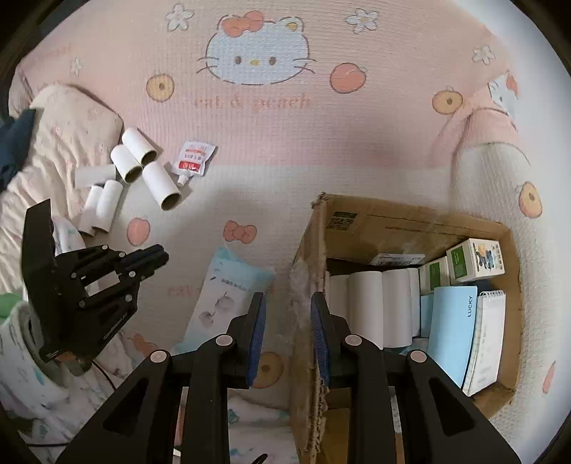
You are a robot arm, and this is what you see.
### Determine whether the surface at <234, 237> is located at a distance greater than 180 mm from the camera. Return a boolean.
True

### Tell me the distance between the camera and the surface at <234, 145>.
377 mm

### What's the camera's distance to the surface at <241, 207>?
356 mm

